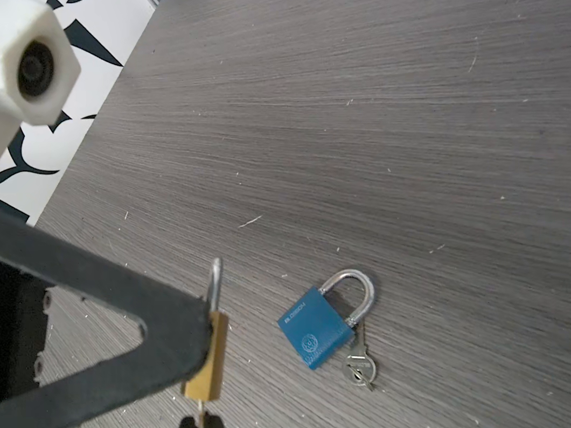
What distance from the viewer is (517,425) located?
0.626ft

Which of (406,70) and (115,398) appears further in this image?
(406,70)

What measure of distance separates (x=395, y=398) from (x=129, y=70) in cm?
60.5

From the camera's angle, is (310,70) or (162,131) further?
(162,131)

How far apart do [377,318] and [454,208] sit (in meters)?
0.078

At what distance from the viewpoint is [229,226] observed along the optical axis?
0.326m

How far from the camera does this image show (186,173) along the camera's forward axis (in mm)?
391

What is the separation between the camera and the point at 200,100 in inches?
17.44

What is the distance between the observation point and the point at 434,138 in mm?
277

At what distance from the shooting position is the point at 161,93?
0.501 m

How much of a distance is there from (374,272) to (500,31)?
0.180 m

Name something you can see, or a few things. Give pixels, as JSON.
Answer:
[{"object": "thin key", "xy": [200, 407]}]

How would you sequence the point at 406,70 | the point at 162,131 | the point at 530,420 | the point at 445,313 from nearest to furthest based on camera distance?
the point at 530,420
the point at 445,313
the point at 406,70
the point at 162,131

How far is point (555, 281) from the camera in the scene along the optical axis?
21.1cm

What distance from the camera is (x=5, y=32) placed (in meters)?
0.097

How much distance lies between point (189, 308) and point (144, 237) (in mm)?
325

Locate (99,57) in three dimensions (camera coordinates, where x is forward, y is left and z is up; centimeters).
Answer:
(63.9, 35.6, 28.2)

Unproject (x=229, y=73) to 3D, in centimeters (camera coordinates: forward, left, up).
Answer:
(43.6, 7.1, 15.8)
